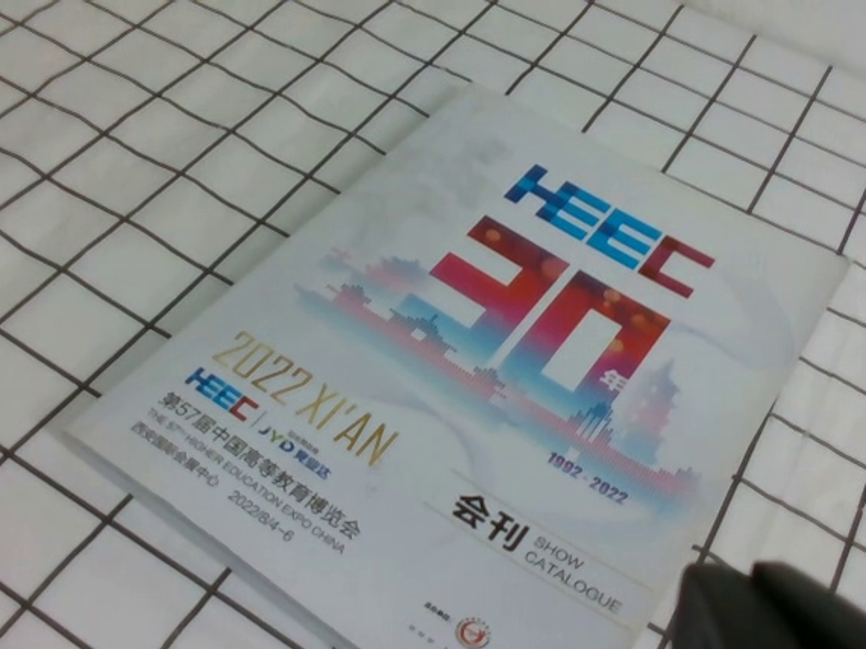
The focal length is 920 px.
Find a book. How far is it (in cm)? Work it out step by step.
Location: (472, 396)
Edge pixels: (270, 256), (709, 529)
Size in the image = sqrt((709 - 270)^2 + (529 - 256)^2) = 517 px
Actual size ≈ 21.7 cm
Depth = focal length * actual size / size in the image = 920 * 21.7 / 517 = 38.6 cm
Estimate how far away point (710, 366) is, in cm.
39.9
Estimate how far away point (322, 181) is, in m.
0.460
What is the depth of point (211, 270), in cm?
41.9
